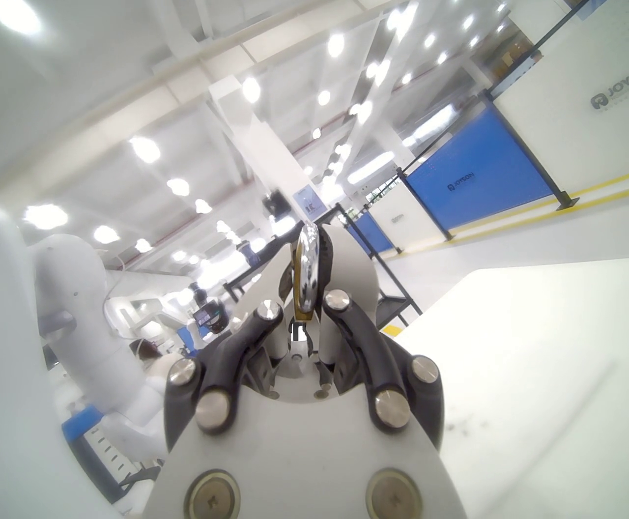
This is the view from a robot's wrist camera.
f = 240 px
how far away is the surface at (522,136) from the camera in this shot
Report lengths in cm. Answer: Approximately 181.2 centimetres.
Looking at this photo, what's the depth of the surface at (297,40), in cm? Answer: Approximately 370.8 centimetres.
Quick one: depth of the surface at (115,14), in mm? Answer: Approximately 2545 millimetres.
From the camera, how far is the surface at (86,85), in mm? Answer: Approximately 2983 millimetres.
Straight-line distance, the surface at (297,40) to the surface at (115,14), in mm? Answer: Approximately 2533 millimetres.
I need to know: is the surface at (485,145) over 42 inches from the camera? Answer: Yes.
